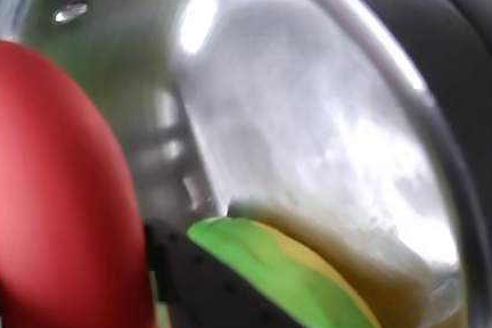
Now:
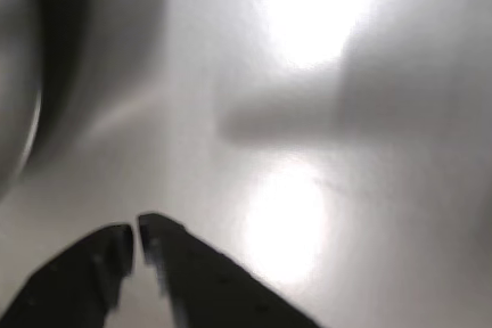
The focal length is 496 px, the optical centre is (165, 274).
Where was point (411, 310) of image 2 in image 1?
out of view
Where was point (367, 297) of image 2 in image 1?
out of view
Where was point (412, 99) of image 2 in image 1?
out of view
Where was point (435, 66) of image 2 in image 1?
out of view
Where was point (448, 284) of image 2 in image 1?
out of view
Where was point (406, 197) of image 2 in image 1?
out of view
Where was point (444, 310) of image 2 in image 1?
out of view
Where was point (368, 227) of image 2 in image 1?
out of view
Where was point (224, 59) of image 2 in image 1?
out of view
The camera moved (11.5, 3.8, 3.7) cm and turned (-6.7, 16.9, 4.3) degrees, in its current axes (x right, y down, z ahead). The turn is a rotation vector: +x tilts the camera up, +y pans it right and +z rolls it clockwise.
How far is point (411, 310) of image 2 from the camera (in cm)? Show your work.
Same point in image 1: out of view, so can't triangulate
Estimated depth ≈ 13.4 cm
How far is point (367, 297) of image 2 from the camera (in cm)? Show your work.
Same point in image 1: out of view, so can't triangulate
Estimated depth ≈ 14.1 cm
